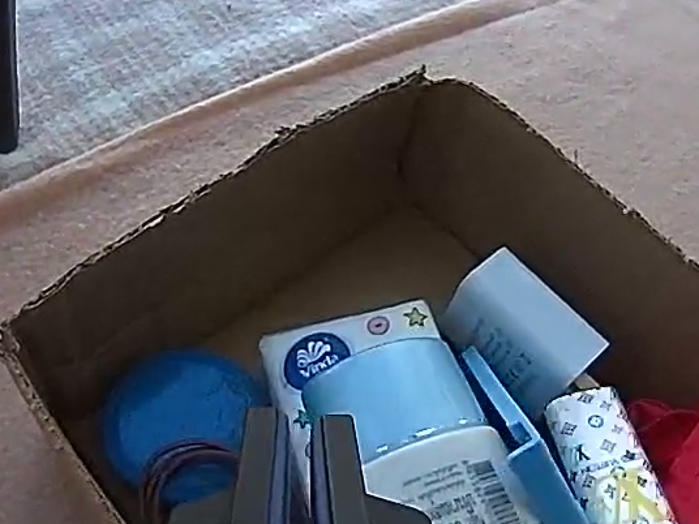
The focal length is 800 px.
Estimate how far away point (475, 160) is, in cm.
26.6
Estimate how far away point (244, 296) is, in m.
0.261
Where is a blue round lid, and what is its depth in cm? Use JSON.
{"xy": [171, 398], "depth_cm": 22.4}
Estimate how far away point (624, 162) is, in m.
0.331
